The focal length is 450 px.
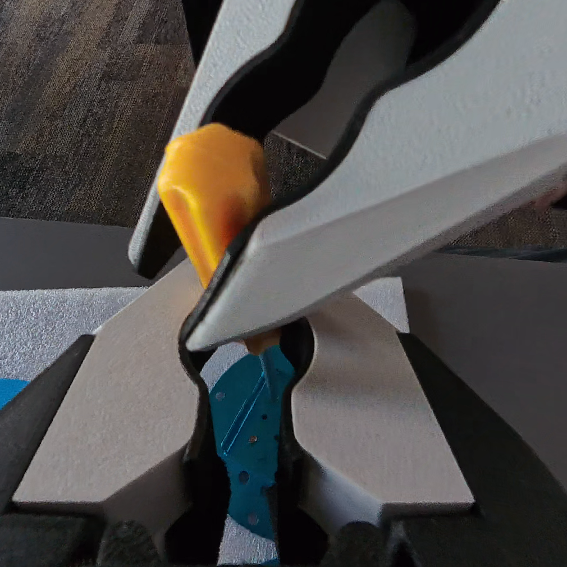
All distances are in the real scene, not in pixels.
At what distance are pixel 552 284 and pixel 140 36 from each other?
162.7 cm

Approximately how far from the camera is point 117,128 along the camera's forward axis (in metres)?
1.282

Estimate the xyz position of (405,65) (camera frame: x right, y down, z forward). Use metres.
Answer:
(0.029, -0.052, 0.111)

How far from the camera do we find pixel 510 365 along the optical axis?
0.206m

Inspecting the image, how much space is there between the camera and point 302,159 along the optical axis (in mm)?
1209

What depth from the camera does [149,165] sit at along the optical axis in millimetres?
1211

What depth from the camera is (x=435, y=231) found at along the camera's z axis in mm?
67

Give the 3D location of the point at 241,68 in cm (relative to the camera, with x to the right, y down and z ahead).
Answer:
(-0.8, -3.7, 7.8)

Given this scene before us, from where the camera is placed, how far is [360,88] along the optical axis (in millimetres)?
111

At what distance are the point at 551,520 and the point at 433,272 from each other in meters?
0.174

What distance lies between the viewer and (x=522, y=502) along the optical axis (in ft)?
0.216

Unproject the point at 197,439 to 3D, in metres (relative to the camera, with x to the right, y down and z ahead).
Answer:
(-0.014, 0.025, 0.072)

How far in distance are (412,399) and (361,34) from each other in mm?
75

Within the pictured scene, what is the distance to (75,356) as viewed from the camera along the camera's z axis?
0.286 feet

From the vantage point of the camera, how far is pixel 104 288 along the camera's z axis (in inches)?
8.95
